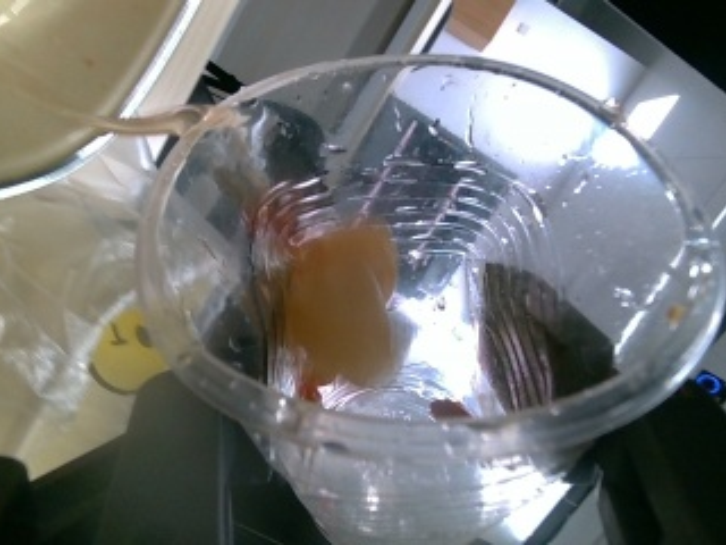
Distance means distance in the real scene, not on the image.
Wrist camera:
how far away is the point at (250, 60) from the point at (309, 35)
Close to 20 centimeters.
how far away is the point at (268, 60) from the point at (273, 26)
Close to 10 centimeters.
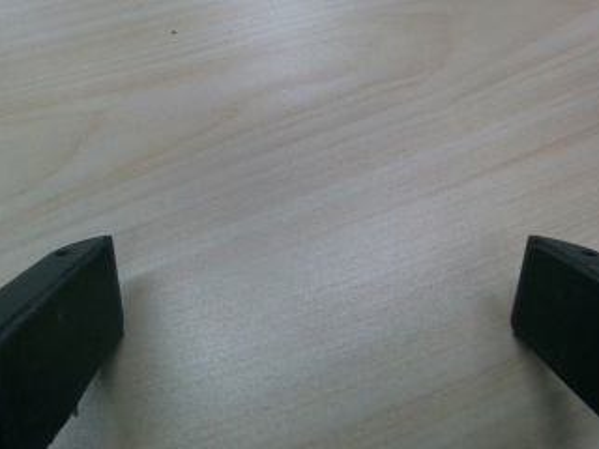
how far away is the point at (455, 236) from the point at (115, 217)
Close to 10 centimeters.
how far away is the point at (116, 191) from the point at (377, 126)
Close to 9 centimeters.
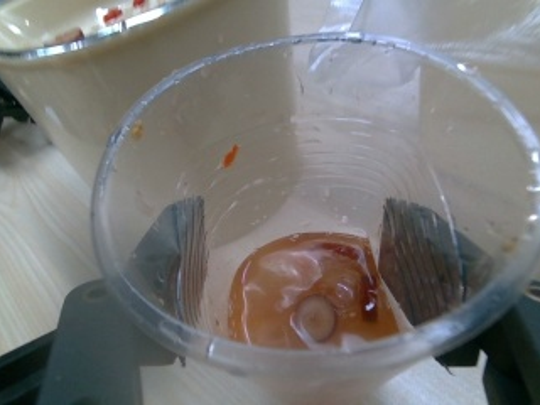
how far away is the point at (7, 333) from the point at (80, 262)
Close to 5 centimeters.
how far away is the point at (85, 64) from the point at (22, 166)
Close to 23 centimeters.
